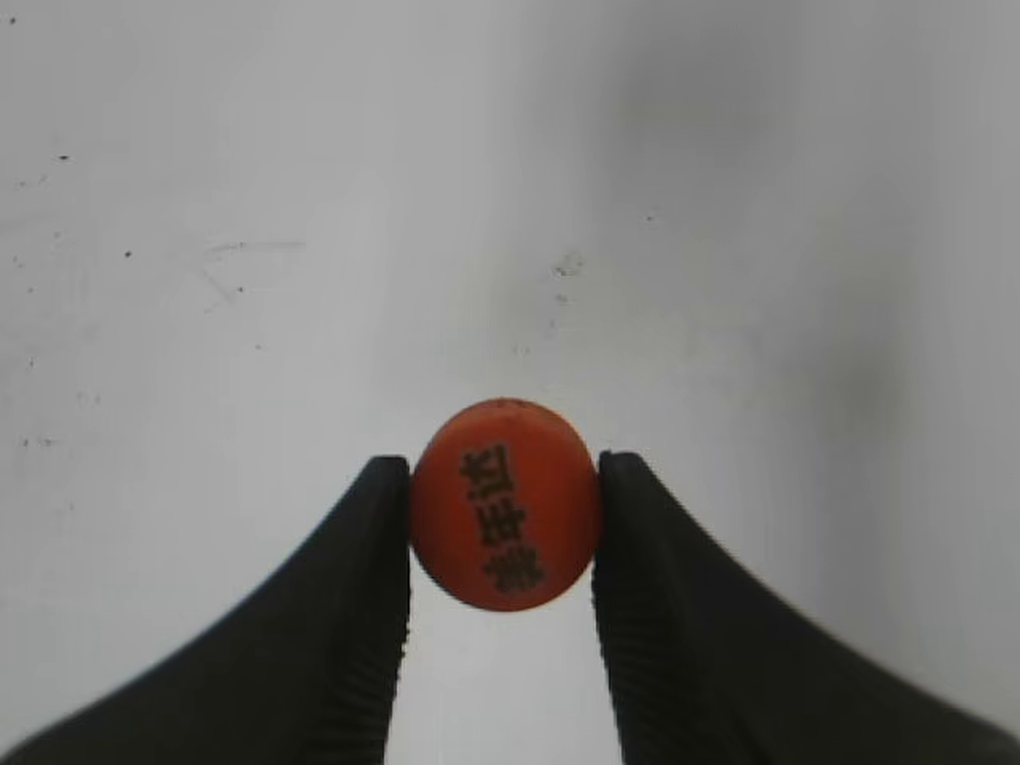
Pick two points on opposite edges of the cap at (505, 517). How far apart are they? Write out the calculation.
Actual span ≈ 3.1 cm
Edge pixels: (505, 399), (505, 611)
Span in pixels = 611 − 399 = 212 px
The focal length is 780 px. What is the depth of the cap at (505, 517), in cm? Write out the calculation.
Distance from the camera = focal length × actual span / span in pixels = 780 × 3.1 / 212 = 11.4 cm
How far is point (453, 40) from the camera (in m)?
0.220
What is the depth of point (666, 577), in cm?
8.3
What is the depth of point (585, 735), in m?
0.222
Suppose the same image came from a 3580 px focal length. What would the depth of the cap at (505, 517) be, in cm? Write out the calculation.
Distance from the camera = focal length × actual span / span in pixels = 3580 × 3.1 / 212 = 52.3 cm
